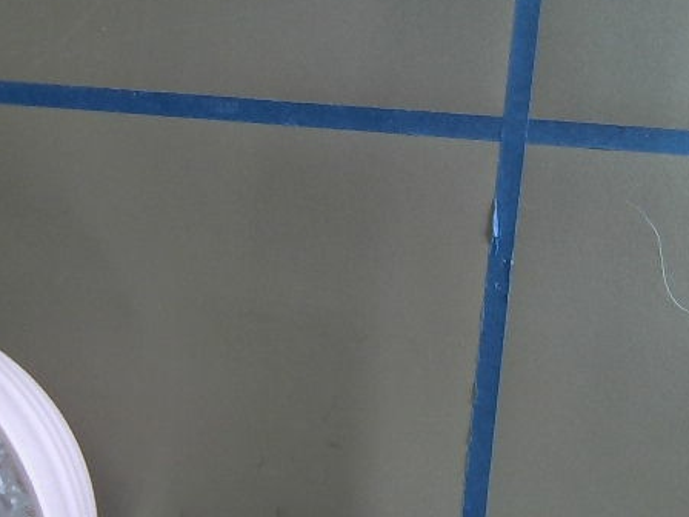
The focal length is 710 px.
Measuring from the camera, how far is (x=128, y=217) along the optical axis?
31.3cm

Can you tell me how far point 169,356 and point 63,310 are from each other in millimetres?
52

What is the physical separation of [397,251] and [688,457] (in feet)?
0.487

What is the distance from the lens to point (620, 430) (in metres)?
0.292

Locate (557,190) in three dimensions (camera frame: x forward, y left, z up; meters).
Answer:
(0.295, -0.088, 0.028)

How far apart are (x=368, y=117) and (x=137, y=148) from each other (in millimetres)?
101

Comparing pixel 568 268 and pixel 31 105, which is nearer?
pixel 568 268

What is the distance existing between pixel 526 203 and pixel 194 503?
19.3 centimetres

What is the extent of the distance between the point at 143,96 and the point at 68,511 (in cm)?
17.3

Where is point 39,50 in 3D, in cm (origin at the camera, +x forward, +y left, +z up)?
(31.7, 13.3, 9.1)

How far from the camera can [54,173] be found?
12.44 inches

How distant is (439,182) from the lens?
11.79 inches

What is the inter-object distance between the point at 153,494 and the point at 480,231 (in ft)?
0.602

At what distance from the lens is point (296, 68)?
305 mm

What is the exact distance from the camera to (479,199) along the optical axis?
0.298 m

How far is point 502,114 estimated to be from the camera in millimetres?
297

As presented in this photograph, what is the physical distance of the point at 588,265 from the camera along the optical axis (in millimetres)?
294

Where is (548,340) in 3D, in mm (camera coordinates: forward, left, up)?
(295, -85, -34)

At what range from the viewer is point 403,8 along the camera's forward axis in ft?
0.987
